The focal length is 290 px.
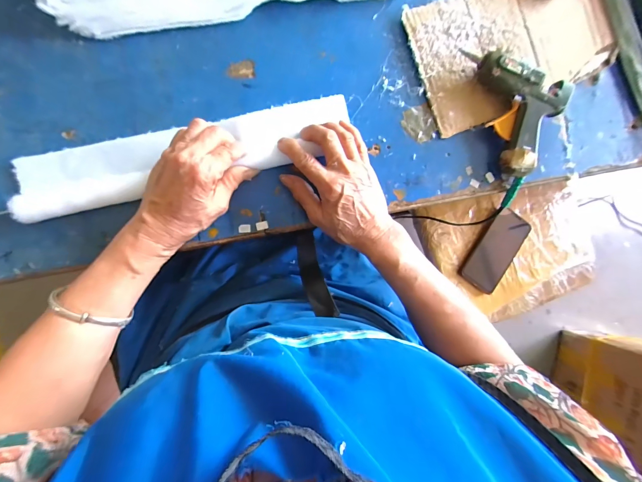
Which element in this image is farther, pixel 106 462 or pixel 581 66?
pixel 581 66

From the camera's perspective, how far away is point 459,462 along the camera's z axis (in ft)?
0.49

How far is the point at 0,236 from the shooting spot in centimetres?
27.8

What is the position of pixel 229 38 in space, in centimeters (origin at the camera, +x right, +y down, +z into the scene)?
(-9.7, -21.4, 30.7)

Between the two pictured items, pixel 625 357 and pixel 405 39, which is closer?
pixel 405 39

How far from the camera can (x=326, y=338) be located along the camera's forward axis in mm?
234

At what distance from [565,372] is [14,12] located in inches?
63.16

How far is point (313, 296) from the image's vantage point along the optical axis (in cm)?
29.8

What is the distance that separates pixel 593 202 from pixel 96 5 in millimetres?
1615

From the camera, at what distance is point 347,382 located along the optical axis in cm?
18.7

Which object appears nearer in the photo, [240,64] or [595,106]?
[240,64]

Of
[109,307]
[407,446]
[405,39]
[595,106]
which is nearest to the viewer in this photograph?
[407,446]

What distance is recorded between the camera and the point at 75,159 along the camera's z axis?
0.940 ft

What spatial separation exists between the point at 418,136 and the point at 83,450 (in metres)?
0.39

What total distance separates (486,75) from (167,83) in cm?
34.6

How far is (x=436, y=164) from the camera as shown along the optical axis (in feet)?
1.13

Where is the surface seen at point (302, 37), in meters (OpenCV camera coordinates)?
(-0.021, -0.223, 0.318)

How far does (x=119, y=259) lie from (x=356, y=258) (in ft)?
0.86

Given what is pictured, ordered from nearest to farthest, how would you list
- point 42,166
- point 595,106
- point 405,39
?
point 42,166 → point 405,39 → point 595,106

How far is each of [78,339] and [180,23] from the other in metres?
0.31

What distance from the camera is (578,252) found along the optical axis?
2.037 feet

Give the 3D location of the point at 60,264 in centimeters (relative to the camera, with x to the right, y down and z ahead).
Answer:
(-25.9, 2.3, 28.8)

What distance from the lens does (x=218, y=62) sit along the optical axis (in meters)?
0.31
